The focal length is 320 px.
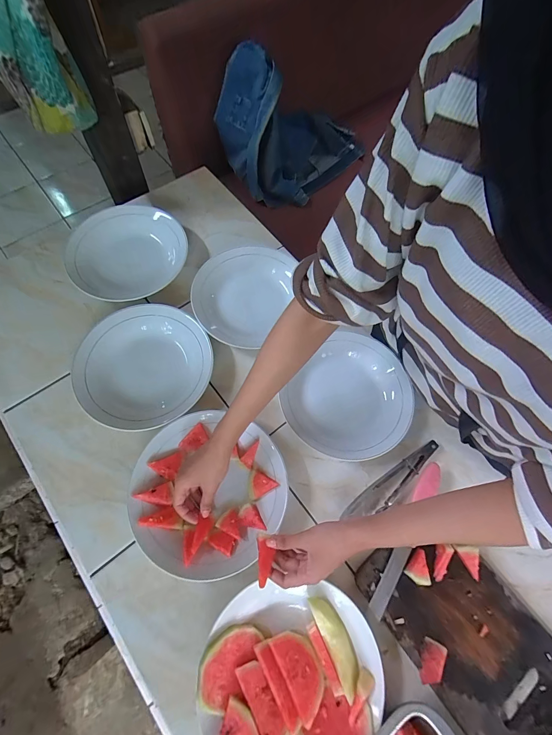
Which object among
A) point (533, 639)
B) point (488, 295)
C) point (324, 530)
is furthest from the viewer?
point (533, 639)

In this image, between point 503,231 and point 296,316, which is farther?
point 296,316

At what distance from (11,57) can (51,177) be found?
1.424 m

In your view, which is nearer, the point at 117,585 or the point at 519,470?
the point at 519,470

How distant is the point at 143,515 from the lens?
461 mm

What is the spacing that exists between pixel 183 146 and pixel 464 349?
4.220ft

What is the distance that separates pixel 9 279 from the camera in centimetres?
62.3

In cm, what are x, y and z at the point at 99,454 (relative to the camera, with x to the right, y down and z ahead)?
(-28.0, 13.9, 51.2)

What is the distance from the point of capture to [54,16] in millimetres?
443

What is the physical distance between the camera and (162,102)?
97.3cm

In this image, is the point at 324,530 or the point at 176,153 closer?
the point at 324,530

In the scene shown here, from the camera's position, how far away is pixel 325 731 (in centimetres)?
38.9

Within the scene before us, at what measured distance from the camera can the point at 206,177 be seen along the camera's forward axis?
0.760 metres

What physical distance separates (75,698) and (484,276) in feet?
5.263

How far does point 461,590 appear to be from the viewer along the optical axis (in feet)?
1.507

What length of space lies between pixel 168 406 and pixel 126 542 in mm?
205

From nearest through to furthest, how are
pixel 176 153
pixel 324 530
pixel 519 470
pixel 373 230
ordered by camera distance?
1. pixel 373 230
2. pixel 519 470
3. pixel 324 530
4. pixel 176 153

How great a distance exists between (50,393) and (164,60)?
0.914 meters

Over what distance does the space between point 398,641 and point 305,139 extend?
141.6cm

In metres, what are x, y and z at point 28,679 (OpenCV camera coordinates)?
(-0.810, 1.021, 1.055)

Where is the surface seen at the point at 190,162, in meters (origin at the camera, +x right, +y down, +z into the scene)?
(-0.318, -0.764, 1.201)

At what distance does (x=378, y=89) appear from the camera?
1.494m

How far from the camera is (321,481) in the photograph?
52.4 cm
